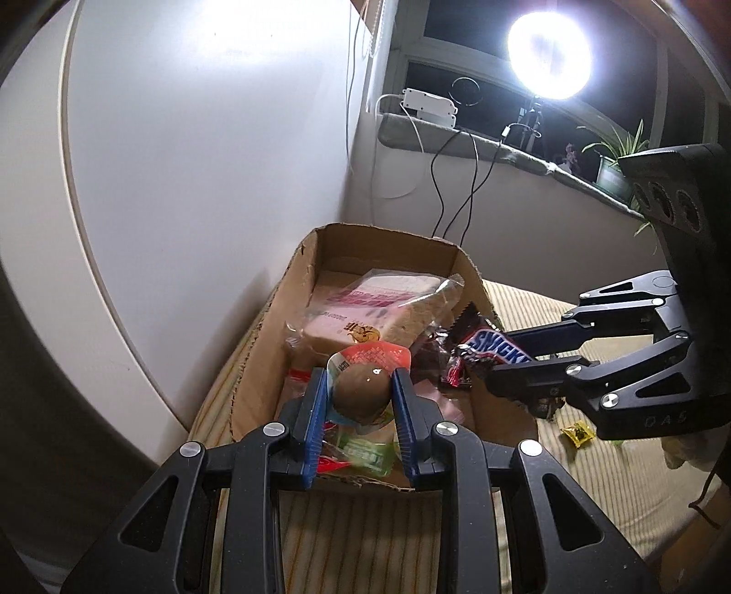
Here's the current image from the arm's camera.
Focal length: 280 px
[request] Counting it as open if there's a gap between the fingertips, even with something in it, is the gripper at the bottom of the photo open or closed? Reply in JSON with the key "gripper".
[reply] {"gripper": "open"}
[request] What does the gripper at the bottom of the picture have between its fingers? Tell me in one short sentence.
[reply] It has a small, rounded brown item with a reddish-orange top between its fingers.
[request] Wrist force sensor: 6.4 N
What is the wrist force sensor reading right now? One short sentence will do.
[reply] The wrist force sensor reads 6.4 N.
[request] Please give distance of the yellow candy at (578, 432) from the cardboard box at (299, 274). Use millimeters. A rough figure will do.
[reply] Looks like 307 mm.
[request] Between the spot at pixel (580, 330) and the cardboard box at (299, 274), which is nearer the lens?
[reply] The closer one is the spot at pixel (580, 330).
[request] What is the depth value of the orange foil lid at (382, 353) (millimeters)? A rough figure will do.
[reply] 126 mm or so.
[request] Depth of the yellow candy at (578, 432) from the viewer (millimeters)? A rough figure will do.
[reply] About 184 mm from the camera.
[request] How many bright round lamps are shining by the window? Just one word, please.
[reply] One
